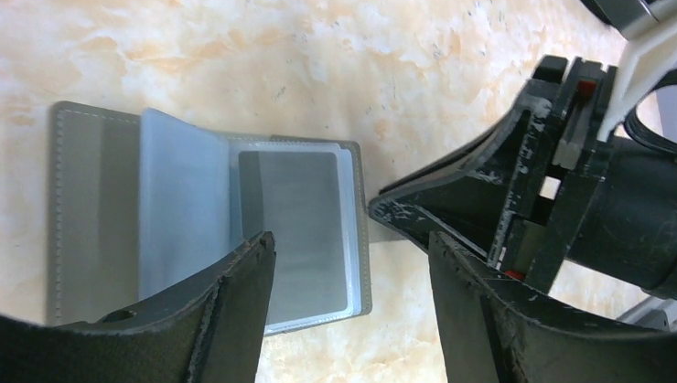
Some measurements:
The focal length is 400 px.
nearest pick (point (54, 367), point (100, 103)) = point (54, 367)
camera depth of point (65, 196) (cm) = 15.6
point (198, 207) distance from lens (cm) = 16.1
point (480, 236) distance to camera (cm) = 18.7
